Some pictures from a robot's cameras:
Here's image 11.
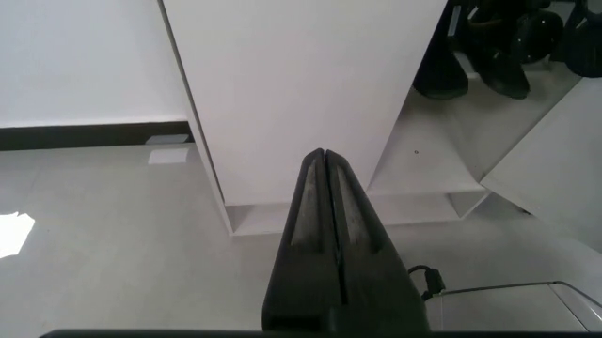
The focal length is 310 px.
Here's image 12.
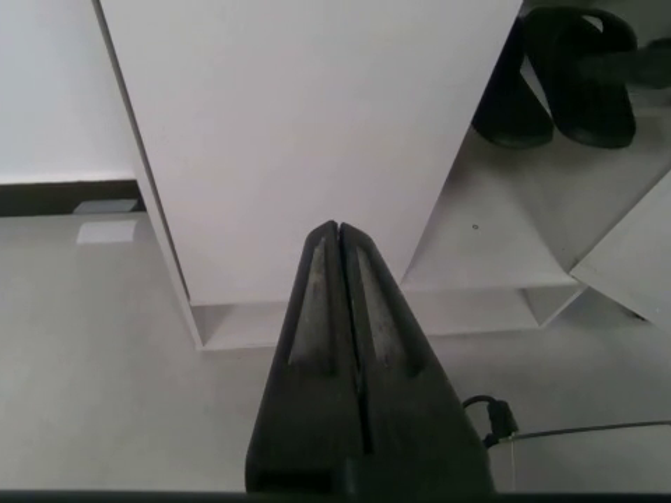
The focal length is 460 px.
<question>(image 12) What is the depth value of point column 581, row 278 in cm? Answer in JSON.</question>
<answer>{"result_cm": 54.8}</answer>
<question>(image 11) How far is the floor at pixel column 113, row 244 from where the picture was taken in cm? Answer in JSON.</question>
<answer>{"result_cm": 56.0}</answer>
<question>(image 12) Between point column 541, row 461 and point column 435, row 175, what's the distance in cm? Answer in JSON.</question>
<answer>{"result_cm": 38.4}</answer>
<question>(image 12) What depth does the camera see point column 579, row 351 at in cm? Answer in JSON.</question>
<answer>{"result_cm": 65.0}</answer>
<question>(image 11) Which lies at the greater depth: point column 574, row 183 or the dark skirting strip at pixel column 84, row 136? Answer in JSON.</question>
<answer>{"result": "dark skirting strip at pixel column 84, row 136"}</answer>
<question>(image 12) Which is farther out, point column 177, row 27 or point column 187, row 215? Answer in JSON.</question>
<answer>{"result": "point column 187, row 215"}</answer>
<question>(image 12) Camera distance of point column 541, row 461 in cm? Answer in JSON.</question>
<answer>{"result_cm": 55.5}</answer>
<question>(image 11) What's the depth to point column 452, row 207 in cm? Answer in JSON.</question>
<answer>{"result_cm": 63.0}</answer>
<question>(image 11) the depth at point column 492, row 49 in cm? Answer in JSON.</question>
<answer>{"result_cm": 41.4}</answer>
